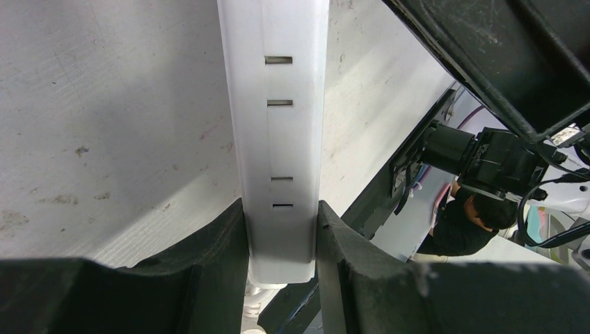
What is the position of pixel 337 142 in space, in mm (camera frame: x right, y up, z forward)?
(38, 24, 260)

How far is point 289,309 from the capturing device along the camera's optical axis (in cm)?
32.4

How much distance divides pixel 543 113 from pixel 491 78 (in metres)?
0.02

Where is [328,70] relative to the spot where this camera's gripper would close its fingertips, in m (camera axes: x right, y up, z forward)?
(0.029, 0.087, 0.061)

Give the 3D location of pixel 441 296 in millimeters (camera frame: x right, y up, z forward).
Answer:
(16, -13, 31)

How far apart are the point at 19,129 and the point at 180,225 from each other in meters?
0.09

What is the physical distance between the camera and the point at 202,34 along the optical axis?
0.430ft

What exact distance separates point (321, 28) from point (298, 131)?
32 millimetres

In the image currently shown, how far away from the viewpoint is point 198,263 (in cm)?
7.2

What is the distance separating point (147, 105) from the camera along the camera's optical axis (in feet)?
0.41

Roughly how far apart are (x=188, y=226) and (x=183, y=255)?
0.10m

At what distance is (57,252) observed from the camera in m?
0.12

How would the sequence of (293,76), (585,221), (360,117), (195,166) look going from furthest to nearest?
(585,221) > (360,117) > (195,166) > (293,76)

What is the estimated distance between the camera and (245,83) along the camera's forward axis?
0.09 metres

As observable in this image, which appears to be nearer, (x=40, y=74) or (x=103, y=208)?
(x=40, y=74)

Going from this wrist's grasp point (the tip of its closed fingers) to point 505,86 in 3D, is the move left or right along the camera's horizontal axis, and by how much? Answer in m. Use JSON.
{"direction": "right", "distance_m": 0.079}

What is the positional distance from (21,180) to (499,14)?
0.548 feet

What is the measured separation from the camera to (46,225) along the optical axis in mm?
114

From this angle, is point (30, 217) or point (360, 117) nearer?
point (30, 217)

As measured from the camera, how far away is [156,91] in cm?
12.6

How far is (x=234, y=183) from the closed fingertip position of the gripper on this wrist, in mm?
47

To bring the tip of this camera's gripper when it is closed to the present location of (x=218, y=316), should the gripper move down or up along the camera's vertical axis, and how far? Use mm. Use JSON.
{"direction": "down", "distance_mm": 24}

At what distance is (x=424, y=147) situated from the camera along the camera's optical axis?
427mm

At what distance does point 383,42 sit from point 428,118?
0.21 metres

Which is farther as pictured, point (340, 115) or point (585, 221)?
point (585, 221)

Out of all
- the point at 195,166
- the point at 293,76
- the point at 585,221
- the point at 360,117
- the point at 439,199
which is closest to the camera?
the point at 293,76

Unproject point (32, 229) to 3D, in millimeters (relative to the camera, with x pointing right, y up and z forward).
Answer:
(-98, -22, 111)
